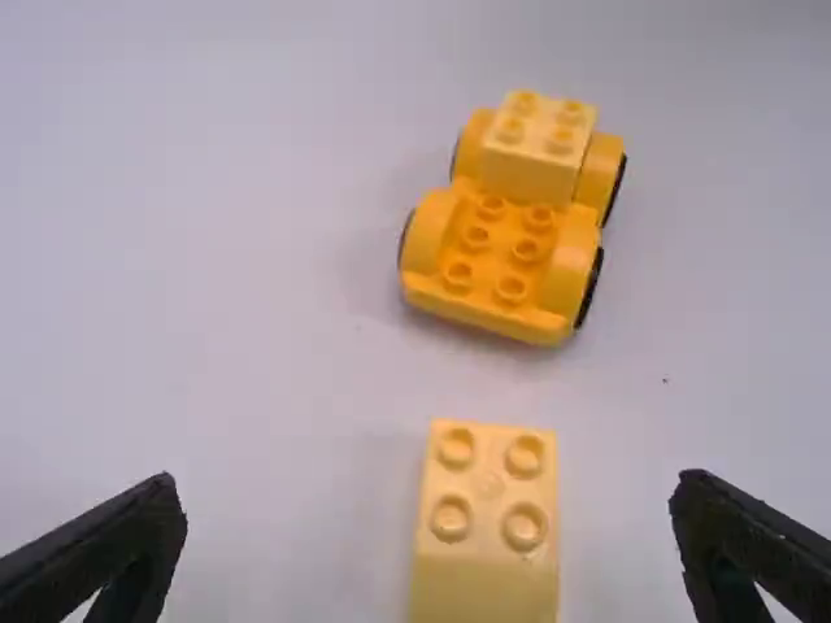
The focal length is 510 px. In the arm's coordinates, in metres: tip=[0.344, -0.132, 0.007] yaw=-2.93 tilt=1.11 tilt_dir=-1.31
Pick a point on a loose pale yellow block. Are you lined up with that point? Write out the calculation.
Loose pale yellow block: pixel (487, 571)
Going straight down, the gripper lands at: (438, 530)
Error right in the image ≈ 0.009 m
Error up in the image ≈ -0.008 m
Image right, in the arm's axes = (cos(yaw), sin(yaw)) = (cos(-2.93), sin(-2.93)) = (-0.978, -0.210)
Image up, in the arm's axes = (-sin(yaw), cos(yaw)) = (0.210, -0.978)
Move = error right · image right + error up · image up = 0.009 · (-0.978, -0.210) + (-0.008) · (0.210, -0.978) = (-0.010, 0.006) m
Target = tip + move = (0.344, -0.132) + (-0.010, 0.006) = (0.334, -0.126) m
Length of the move = √((-0.010)² + 0.006²) = 0.012 m
Lined up (within 0.02 m)? 0.012 < 0.02, so yes
